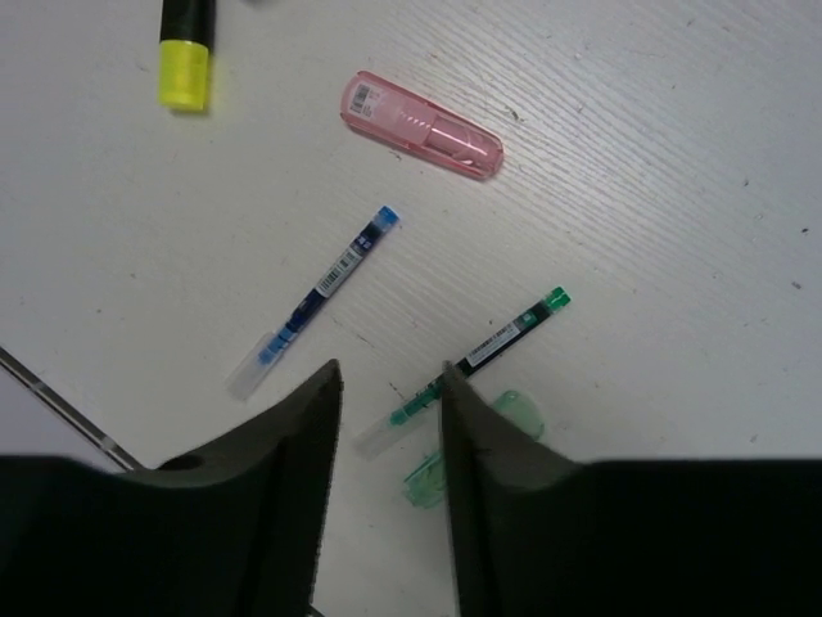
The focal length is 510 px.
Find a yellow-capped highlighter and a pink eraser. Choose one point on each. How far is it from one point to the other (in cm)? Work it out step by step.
Yellow-capped highlighter: pixel (186, 28), depth ~ 26.6 cm
Pink eraser: pixel (378, 108), depth ~ 24.8 cm
Gap across the image ~ 11.5 cm
Depth gap = 26.6 - 24.8 = 1.8 cm
Total distance = sqrt(gap across the image**2 + depth gap**2) = sqrt(11.5**2 + 1.8**2) = 11.6 cm
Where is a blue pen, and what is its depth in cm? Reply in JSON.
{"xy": [272, 346], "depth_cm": 28.1}
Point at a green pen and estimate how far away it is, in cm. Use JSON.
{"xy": [394, 424], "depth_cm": 27.5}
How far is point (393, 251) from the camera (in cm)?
26.7
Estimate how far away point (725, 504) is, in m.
0.032
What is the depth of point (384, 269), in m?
0.269
